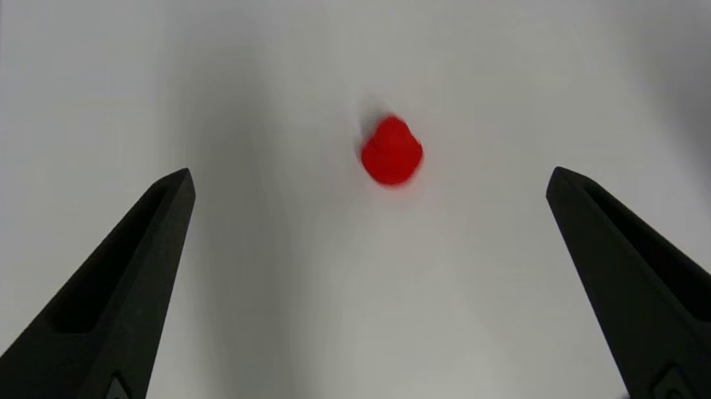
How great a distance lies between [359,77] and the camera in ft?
1.313

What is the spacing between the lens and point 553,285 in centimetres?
33.3

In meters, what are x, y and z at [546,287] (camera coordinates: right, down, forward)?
(0.134, 0.062, 0.333)

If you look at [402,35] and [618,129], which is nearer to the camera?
[618,129]

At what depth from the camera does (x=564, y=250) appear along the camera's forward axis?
0.341 meters

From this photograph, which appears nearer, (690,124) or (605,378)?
(605,378)

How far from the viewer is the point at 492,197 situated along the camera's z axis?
35.7 cm

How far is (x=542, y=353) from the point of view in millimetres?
318

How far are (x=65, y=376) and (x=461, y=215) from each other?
31.4 centimetres

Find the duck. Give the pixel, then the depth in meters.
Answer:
(391, 151), 0.340 meters

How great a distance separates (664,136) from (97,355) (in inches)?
16.23

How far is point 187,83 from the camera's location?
40.9 centimetres

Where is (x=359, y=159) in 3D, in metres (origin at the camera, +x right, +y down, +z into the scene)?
(0.003, -0.031, 0.375)

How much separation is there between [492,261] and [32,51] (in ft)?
1.484

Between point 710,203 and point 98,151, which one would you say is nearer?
point 710,203

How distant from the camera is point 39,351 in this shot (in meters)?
0.068

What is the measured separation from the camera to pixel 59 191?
0.381 metres

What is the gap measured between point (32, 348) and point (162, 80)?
387mm
